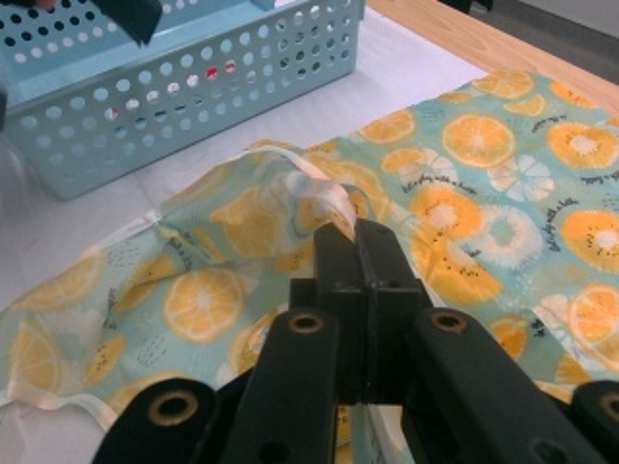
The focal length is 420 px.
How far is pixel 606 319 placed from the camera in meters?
0.222

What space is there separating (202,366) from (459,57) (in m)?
0.373

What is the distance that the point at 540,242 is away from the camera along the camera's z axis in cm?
25.3

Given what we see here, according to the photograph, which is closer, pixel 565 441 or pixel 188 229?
pixel 565 441

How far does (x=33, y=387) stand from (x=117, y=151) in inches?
6.30

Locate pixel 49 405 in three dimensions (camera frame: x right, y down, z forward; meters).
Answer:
(-0.132, 0.088, 0.213)

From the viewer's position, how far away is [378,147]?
310 mm

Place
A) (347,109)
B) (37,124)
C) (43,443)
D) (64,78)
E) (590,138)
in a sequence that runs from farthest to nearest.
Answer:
(64,78), (347,109), (590,138), (37,124), (43,443)

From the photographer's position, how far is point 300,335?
69 mm

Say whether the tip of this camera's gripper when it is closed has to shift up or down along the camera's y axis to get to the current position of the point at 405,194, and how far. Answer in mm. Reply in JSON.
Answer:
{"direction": "up", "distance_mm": 32}

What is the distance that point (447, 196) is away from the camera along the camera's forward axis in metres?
0.278

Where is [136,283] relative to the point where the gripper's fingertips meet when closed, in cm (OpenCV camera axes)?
(-11.0, 2.3, 13.1)

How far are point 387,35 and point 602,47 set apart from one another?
142.4 centimetres

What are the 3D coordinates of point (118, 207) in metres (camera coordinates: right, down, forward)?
(-0.135, -0.017, 0.299)

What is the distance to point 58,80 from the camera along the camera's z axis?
40.3 centimetres

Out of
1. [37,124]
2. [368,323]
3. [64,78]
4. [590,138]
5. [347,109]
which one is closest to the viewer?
[368,323]

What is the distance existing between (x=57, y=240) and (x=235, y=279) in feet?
0.441

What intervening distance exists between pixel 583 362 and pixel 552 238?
77 millimetres

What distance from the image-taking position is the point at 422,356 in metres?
0.067

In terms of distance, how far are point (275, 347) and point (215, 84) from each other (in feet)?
0.904

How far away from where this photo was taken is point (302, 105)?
1.160ft

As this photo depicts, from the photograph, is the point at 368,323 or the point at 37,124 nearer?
the point at 368,323

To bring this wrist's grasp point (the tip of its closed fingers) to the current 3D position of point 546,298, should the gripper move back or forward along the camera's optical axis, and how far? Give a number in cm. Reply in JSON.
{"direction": "forward", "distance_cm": 11.8}

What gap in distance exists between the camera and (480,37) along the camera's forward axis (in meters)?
0.437

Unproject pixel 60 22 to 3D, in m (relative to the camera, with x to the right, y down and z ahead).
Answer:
(-0.235, -0.199, 0.397)

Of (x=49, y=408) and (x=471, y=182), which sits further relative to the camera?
(x=471, y=182)

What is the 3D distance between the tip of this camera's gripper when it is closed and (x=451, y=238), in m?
0.165
